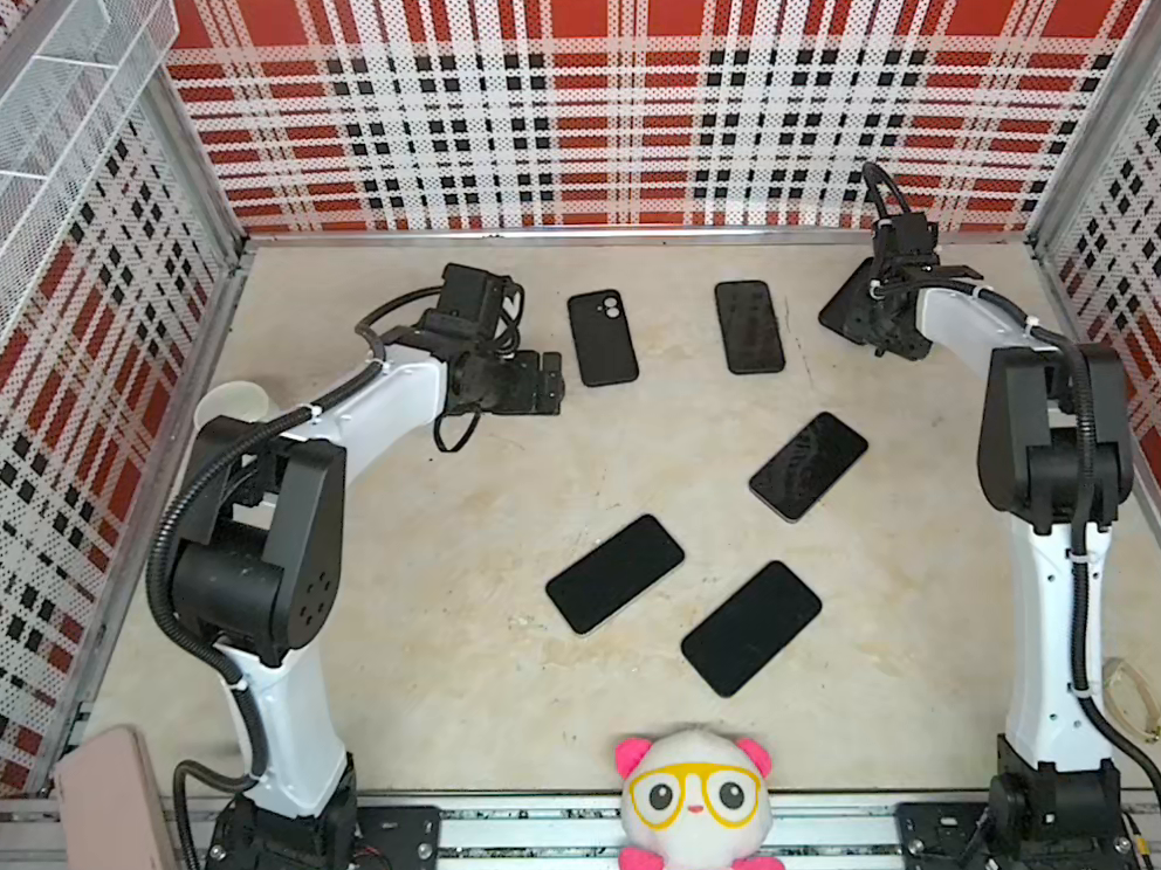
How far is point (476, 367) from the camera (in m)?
0.755
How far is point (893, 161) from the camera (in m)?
1.201
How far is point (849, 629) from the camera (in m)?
0.883
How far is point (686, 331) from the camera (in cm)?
112.5
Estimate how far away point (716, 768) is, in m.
0.727
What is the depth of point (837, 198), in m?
1.254
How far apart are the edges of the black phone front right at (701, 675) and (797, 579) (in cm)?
14.2
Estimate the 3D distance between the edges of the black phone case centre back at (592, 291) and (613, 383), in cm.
14.4
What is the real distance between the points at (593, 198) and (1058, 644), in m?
0.836
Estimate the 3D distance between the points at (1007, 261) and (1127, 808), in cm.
69.1
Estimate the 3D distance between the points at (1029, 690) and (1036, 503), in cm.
15.4
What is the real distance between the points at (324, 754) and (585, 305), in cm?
64.6
